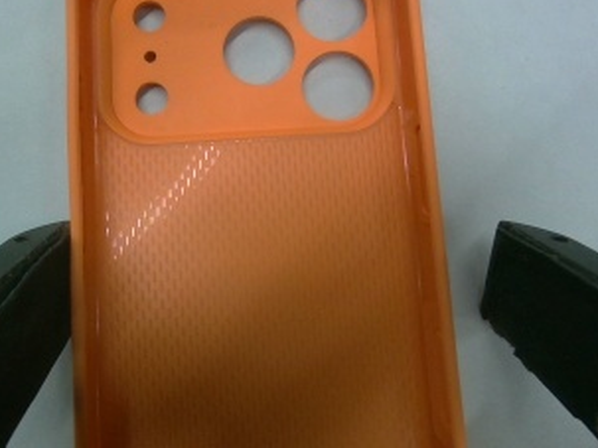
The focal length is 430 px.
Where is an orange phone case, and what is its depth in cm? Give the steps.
Location: (253, 222)
Edges: (72, 211), (439, 211)
Size in the image = 439 − 72 = 367 px
Actual size ≈ 7.4 cm
Distance from the camera = focal length × actual size / size in the image = 430 × 7.4 / 367 = 8.7 cm
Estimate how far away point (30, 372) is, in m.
0.07
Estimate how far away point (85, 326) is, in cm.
8.3
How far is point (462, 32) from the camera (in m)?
0.11
